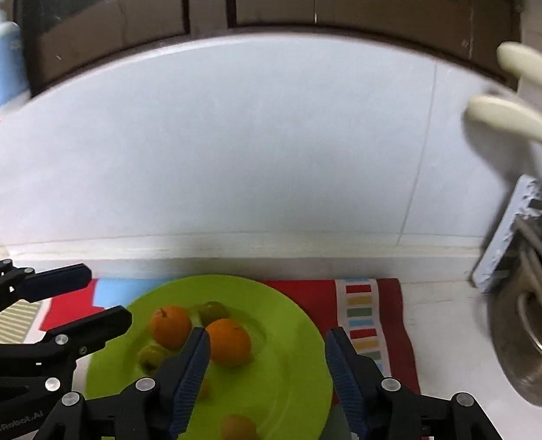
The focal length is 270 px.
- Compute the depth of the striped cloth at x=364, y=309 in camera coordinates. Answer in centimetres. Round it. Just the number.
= 25
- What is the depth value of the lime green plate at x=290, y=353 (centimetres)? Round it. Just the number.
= 21
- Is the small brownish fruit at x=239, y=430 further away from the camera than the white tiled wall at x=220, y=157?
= No.
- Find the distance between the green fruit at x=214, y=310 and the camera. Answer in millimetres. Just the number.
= 232
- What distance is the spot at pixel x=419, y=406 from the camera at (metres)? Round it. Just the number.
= 0.06
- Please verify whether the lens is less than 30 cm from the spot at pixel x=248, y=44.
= Yes.
